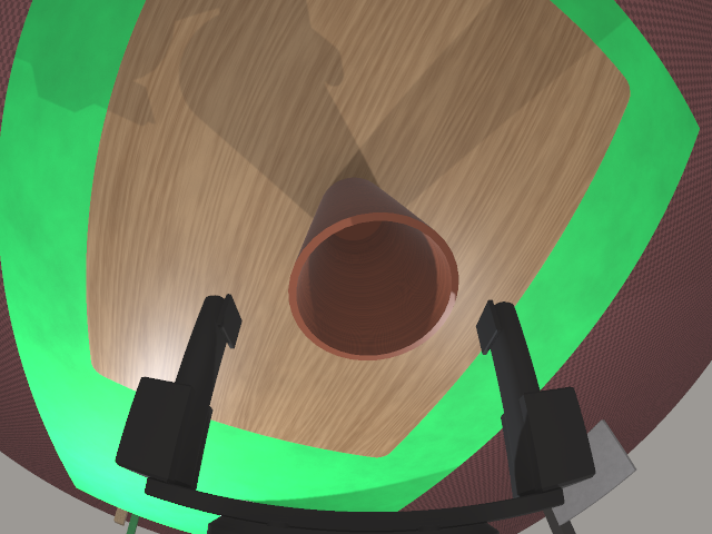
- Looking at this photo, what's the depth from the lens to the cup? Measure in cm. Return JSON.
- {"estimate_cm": 18.9}
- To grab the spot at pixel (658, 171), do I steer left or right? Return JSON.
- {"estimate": "right"}
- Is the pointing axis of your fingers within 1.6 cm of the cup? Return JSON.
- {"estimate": false}
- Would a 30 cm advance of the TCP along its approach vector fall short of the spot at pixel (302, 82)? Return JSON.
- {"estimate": false}
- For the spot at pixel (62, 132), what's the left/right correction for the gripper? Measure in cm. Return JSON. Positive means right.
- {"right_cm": -23.2}
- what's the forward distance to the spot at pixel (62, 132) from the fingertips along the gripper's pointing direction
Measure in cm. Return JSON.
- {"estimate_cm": 10.8}
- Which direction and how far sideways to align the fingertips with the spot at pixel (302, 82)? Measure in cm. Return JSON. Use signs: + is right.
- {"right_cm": -3.8}
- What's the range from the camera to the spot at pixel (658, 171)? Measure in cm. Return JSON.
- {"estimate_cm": 22.2}
